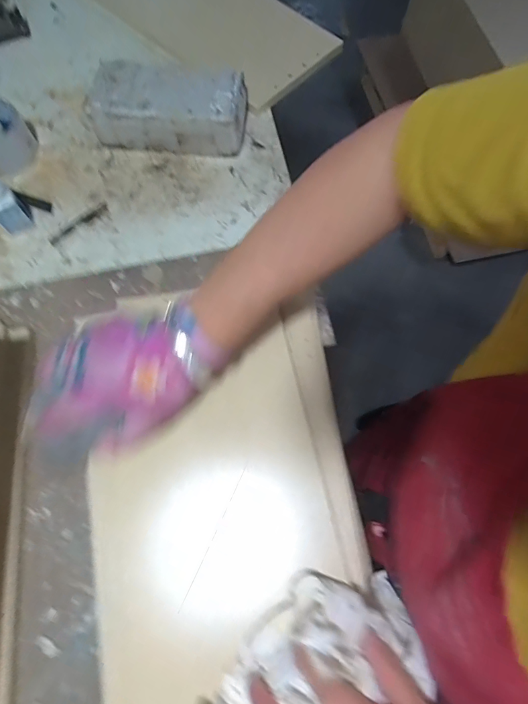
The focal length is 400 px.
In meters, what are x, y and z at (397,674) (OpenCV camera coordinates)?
(0.093, 0.223, 0.276)

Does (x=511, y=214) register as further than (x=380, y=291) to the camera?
No

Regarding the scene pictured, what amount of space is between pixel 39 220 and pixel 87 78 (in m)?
0.275

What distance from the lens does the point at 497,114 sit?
8.51 inches

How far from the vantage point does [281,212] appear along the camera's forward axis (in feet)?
1.039

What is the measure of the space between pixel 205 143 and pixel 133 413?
42.2 cm

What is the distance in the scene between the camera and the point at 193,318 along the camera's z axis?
0.298m

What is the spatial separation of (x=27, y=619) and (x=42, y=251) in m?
0.419

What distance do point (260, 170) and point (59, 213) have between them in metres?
0.288

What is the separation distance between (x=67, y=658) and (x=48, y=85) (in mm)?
785

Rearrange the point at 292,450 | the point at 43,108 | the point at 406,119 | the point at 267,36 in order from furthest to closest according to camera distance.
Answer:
the point at 267,36
the point at 43,108
the point at 292,450
the point at 406,119

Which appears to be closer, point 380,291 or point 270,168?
point 270,168

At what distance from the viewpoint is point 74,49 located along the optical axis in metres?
0.674

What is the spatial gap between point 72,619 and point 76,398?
0.226 meters

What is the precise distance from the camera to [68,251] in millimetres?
530

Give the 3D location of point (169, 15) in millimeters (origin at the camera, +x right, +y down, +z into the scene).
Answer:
(-235, -835, 990)

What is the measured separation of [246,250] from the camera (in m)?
0.315

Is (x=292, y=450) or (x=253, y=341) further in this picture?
(x=292, y=450)

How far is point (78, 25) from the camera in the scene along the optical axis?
70.4cm

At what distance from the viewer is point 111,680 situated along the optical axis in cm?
29.6

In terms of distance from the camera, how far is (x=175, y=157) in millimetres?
585

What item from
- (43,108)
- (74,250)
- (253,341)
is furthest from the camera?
(43,108)

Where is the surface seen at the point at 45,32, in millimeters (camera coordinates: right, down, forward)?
(-386, -565, 706)
